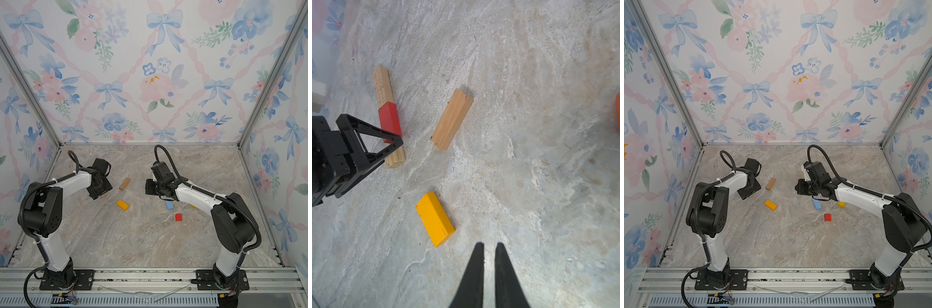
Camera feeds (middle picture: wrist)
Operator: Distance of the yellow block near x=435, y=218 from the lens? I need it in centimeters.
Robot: ~22.4 cm
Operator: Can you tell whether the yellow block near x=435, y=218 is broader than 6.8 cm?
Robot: No
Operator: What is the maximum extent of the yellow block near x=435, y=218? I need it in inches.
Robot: ~2.5 in
